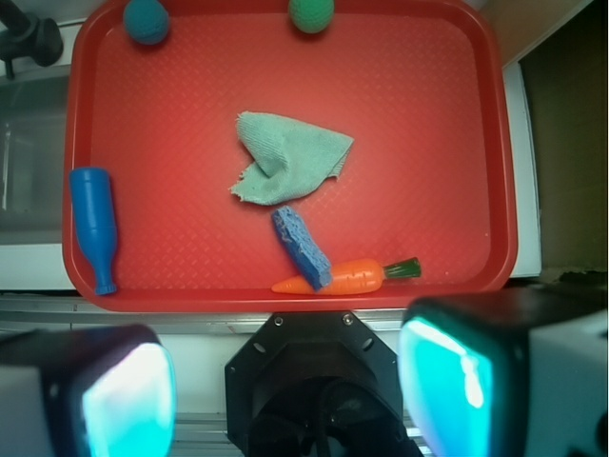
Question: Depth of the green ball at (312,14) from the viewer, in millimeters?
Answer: 272mm

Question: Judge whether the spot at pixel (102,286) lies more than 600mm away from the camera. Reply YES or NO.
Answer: NO

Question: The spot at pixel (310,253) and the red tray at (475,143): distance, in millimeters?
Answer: 194mm

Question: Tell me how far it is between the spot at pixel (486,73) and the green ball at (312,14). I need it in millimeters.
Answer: 177mm

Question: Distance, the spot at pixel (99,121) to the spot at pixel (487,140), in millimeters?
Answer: 373mm

